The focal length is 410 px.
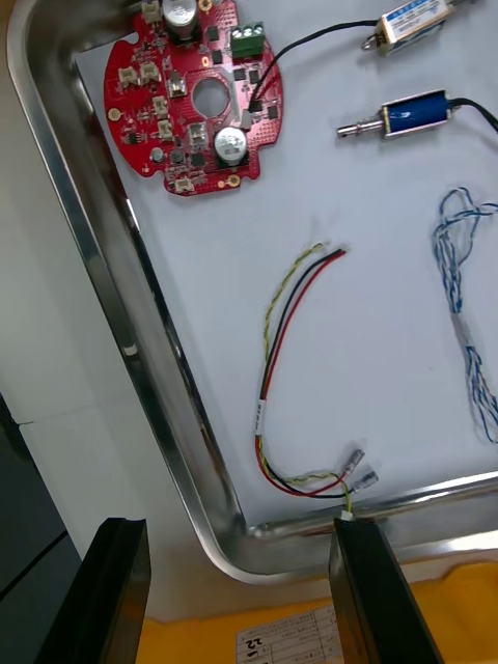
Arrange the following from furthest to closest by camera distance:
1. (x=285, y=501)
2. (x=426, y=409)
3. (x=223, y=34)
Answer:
(x=285, y=501) > (x=426, y=409) > (x=223, y=34)

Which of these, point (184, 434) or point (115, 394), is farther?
point (115, 394)

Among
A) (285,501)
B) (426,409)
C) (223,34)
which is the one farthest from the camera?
(285,501)

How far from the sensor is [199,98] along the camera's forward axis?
206 mm

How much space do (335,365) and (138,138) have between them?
16.2 centimetres

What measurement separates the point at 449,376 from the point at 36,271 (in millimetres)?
254

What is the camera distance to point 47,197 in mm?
238

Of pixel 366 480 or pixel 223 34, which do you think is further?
pixel 366 480

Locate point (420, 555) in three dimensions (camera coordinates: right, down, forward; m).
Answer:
(0.102, 0.127, 0.230)

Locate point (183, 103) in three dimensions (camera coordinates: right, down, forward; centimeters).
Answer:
(-2.9, -11.5, 20.5)

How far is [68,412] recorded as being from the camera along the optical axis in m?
0.273

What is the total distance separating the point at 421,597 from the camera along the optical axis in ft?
0.862

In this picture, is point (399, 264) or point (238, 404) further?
point (238, 404)

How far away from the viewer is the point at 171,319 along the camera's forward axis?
243 millimetres

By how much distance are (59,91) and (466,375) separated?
267 mm

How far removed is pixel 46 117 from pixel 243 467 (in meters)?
0.223

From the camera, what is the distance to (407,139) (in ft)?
0.672

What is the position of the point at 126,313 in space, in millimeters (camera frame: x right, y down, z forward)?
(-60, -9, 215)

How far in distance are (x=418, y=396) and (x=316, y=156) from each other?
0.146 m

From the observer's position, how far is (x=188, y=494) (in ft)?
0.780

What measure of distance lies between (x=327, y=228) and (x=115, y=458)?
7.95 inches

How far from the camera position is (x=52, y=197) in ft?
0.781

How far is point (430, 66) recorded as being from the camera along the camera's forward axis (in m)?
0.196
